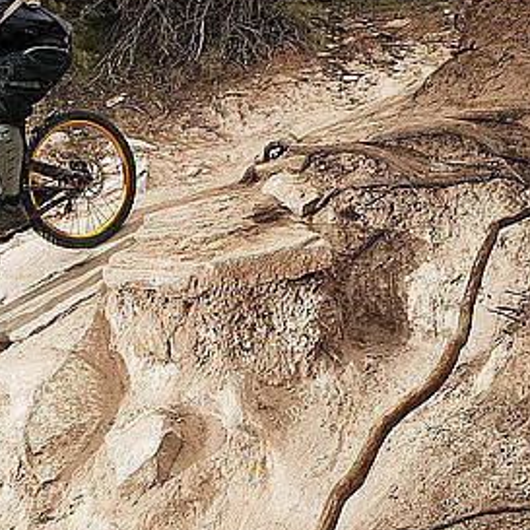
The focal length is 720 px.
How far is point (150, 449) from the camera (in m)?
2.79
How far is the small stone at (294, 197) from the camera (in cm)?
367.2
